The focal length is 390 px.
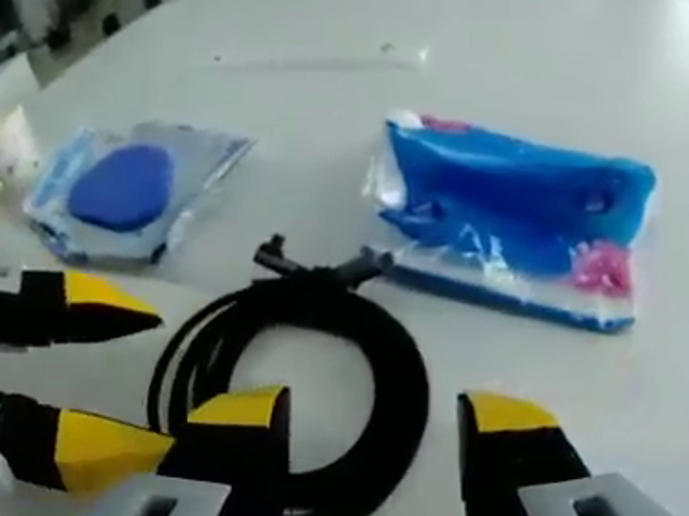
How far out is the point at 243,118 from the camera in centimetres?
29.3

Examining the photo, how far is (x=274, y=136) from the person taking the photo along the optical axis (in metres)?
0.268

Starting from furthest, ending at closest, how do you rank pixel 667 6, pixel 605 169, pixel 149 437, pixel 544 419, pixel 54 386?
1. pixel 667 6
2. pixel 54 386
3. pixel 605 169
4. pixel 149 437
5. pixel 544 419

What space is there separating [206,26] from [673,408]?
0.683 m

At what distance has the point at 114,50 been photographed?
0.572 meters

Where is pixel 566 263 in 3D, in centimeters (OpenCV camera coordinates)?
(10.1, 0.4, 15.8)

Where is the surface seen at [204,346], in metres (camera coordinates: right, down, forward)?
(-0.061, 0.039, 0.160)

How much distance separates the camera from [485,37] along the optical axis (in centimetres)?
32.9

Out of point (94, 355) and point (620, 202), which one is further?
point (94, 355)

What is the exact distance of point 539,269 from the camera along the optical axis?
0.159m

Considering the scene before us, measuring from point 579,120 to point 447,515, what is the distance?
257 mm

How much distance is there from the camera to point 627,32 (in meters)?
0.324

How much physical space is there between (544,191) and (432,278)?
0.210 feet

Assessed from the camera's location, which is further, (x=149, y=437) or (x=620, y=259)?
(x=620, y=259)

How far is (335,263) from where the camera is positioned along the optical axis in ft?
0.623

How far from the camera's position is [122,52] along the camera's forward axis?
54.5 cm

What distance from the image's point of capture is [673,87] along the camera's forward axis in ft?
0.798

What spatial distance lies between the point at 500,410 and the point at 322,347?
0.318ft

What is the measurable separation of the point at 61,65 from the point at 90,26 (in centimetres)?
71.1

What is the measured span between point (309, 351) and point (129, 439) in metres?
0.084

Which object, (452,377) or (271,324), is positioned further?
(271,324)

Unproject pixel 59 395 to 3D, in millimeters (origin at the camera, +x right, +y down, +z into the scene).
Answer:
(-158, 80, 164)

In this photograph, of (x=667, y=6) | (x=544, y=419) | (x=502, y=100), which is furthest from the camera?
(x=667, y=6)
